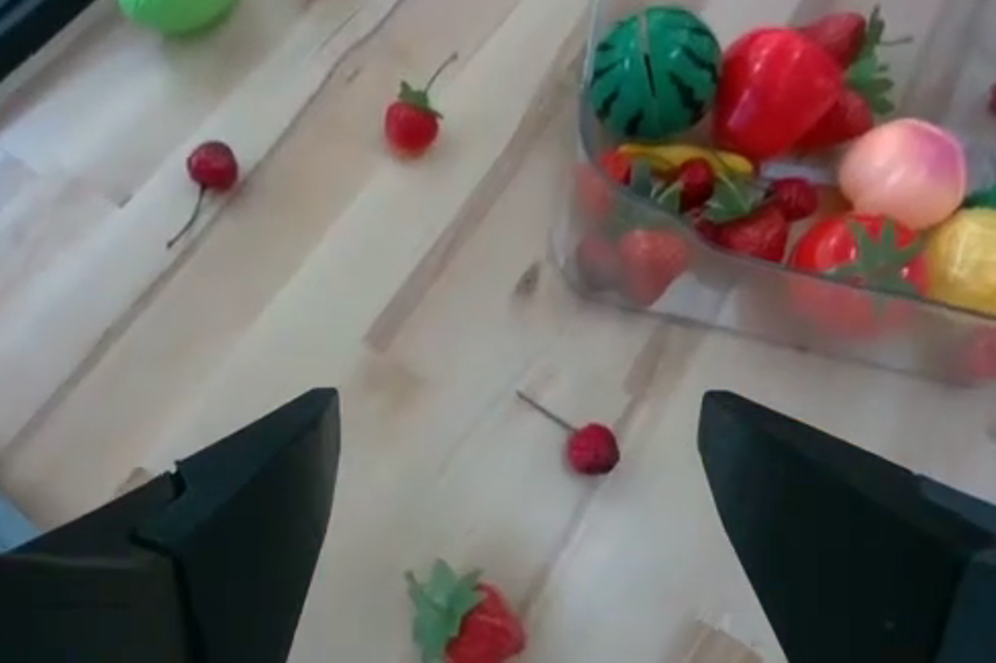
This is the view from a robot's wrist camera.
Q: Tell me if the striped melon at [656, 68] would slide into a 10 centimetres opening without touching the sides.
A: yes
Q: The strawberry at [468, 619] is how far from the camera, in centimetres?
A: 24.2 centimetres
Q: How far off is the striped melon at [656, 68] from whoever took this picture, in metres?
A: 0.290 metres
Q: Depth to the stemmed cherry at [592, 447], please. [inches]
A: 10.8 inches
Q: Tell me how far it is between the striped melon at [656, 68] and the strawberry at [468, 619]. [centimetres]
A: 24.0 centimetres
